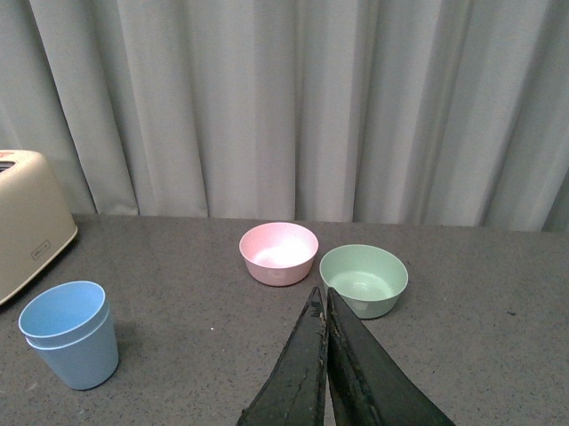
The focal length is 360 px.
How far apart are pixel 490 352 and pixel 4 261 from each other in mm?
645

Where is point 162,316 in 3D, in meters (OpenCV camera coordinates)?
(-0.165, 0.133, 0.475)

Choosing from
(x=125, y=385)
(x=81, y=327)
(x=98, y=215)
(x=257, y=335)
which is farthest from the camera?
(x=98, y=215)

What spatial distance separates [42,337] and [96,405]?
0.103 m

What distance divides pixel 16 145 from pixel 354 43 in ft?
1.972

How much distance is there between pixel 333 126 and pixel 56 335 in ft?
1.583

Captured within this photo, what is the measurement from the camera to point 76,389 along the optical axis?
37.7 centimetres

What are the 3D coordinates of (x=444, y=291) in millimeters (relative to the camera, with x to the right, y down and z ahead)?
(235, 109, 517)

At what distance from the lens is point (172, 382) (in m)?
0.389

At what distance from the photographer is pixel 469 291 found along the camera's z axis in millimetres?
518

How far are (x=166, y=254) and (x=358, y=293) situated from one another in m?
0.323

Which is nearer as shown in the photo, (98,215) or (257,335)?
(257,335)

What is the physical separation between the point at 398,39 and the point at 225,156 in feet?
1.133

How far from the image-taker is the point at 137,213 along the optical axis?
723mm

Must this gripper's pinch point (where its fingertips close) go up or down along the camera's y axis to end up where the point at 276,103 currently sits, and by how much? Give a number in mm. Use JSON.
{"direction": "up", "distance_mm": 209}

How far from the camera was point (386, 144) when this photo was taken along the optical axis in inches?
25.27

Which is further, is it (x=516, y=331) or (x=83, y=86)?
(x=83, y=86)

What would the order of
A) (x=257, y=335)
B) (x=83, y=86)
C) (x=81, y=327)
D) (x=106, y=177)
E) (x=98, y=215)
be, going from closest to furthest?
(x=81, y=327)
(x=257, y=335)
(x=83, y=86)
(x=106, y=177)
(x=98, y=215)

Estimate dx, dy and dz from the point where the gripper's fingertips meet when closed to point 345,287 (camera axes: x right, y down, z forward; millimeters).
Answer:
(81, 80, 421)

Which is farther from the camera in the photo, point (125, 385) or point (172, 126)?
point (172, 126)

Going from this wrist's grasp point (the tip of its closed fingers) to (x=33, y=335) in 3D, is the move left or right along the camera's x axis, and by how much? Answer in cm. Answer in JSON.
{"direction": "left", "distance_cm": 23.8}

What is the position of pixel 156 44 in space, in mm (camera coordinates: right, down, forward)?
(-191, -257, 521)

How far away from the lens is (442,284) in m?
0.531

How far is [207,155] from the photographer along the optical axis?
655 mm

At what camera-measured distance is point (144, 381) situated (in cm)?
39.0

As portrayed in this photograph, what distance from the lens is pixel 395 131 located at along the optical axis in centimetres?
62.2

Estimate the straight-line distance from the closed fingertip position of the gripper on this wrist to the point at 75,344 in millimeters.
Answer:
328
